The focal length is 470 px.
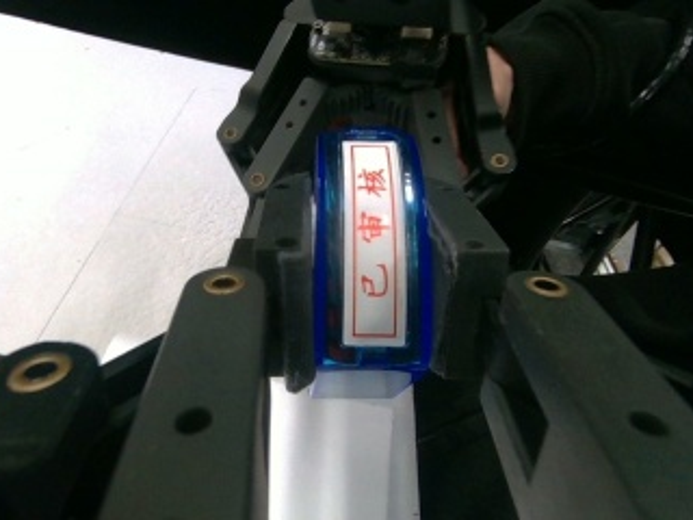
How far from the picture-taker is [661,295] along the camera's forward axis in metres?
0.344

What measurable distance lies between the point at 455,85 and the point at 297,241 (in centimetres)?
12.9

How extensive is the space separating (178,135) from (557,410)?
378 millimetres

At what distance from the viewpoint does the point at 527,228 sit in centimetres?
42.6

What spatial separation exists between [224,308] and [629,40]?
0.328 m

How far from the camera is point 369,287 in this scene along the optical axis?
9.5 cm

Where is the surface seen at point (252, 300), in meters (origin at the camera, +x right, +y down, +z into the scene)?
(-0.015, 0.006, 0.074)

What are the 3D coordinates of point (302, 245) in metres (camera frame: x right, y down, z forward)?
(-0.008, -0.003, 0.087)

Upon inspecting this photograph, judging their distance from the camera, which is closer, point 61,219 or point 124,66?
point 61,219

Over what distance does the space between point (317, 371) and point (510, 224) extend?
367mm

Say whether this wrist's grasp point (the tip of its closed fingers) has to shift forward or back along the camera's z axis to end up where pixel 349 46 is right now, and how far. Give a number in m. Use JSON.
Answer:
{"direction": "forward", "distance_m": 0.068}

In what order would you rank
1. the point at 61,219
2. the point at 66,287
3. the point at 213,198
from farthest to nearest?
the point at 213,198 → the point at 61,219 → the point at 66,287

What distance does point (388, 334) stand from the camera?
3.74 inches

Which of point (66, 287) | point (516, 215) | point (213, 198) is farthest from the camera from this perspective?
point (516, 215)

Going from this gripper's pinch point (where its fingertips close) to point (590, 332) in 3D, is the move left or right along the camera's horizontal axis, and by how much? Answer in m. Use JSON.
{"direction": "right", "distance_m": 0.035}

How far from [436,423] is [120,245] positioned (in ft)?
0.709

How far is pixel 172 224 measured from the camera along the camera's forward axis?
308mm

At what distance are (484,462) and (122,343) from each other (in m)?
0.201

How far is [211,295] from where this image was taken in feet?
0.246

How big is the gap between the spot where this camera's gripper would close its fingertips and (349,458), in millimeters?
157

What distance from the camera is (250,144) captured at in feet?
0.589

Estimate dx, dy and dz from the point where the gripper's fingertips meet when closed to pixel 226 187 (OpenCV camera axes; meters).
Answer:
(-0.090, -0.050, 0.240)

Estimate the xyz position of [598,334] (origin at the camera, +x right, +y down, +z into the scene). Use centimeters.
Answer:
(3.6, 1.1, 6.9)

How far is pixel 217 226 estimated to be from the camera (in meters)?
0.317

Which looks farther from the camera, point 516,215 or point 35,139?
point 516,215

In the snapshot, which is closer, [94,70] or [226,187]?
[226,187]

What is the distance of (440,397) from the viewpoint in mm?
279
